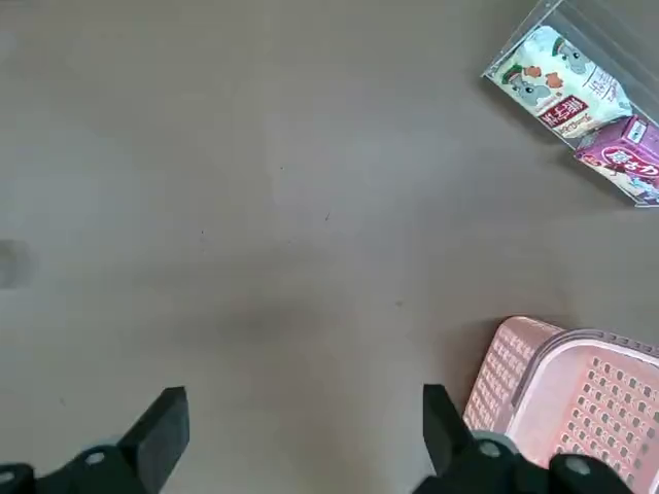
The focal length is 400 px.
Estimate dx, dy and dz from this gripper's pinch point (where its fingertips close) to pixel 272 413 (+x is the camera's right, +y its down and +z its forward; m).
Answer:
(-0.087, 0.213, 0.491)

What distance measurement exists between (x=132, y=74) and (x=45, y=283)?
1.148 ft

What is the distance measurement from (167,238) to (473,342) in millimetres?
507

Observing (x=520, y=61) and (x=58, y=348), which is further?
(x=58, y=348)

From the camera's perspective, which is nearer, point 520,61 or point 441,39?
point 520,61

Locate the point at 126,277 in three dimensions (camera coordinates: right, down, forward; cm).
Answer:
(-31.9, 4.5, 61.9)

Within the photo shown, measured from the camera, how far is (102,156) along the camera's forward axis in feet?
1.960

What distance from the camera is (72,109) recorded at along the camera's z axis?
58.9 cm

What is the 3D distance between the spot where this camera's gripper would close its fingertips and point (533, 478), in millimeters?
84

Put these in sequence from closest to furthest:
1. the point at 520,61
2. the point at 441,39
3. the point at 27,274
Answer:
the point at 520,61
the point at 441,39
the point at 27,274

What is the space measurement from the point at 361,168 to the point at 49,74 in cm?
48.1

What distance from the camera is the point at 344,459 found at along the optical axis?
2.156 feet

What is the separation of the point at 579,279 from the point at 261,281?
0.499m

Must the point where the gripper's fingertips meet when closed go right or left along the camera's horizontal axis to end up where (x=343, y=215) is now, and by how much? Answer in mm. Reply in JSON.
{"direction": "right", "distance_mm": 28}

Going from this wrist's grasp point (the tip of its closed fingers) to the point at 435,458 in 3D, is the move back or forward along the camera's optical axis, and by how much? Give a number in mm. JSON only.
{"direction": "back", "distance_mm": 37}

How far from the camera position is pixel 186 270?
61.8 cm

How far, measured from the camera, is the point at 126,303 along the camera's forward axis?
24.57 inches

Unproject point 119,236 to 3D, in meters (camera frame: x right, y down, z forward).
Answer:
(-0.325, -0.019, 0.612)

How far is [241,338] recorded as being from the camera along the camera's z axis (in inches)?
24.85

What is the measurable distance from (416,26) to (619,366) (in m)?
0.573

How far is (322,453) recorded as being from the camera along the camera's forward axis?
0.656 meters

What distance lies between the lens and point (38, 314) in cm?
62.6

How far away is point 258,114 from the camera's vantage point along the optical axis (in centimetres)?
59.0

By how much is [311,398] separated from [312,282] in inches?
7.56

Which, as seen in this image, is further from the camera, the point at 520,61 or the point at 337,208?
the point at 337,208

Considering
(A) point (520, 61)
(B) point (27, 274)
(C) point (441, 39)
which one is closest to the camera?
(A) point (520, 61)

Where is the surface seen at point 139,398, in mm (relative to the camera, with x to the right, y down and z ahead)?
(-311, 244, 643)
